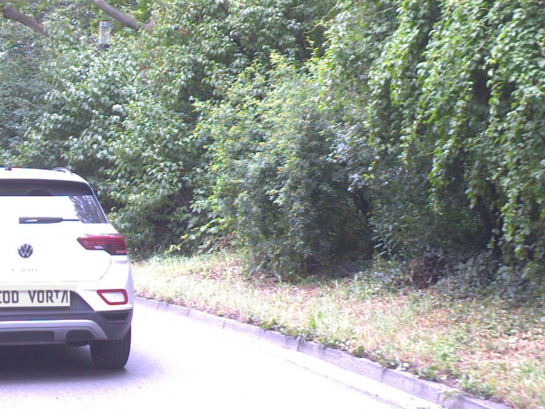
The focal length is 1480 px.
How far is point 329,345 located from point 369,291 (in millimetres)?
2642

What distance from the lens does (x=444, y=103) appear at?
11866mm

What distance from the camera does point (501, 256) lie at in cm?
1360

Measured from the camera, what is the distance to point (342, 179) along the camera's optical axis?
1560cm

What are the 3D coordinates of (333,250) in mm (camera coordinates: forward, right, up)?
(15837, 652, -483)

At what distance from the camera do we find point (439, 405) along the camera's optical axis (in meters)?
9.66

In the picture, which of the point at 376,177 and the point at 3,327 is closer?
the point at 3,327

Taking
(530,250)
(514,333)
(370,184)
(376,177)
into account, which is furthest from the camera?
(376,177)

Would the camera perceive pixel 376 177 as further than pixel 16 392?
Yes

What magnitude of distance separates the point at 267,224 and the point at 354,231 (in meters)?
1.04

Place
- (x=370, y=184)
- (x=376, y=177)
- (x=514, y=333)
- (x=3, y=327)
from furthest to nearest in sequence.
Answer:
(x=376, y=177) → (x=370, y=184) → (x=514, y=333) → (x=3, y=327)

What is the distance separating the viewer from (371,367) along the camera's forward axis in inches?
434

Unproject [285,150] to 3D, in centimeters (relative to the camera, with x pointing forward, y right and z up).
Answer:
(1631, 14, 59)

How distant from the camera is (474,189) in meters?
13.3

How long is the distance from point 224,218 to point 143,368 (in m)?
8.47

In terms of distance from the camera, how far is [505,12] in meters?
11.0

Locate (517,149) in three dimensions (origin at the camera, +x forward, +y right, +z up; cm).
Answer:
(1114, 184, 41)

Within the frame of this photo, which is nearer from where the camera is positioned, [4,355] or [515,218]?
[4,355]

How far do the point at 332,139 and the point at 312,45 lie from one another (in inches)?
177

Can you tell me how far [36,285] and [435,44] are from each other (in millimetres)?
4456

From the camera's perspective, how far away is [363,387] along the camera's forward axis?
34.6ft

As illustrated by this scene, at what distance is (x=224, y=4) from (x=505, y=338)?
9460 millimetres

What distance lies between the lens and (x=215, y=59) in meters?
19.6
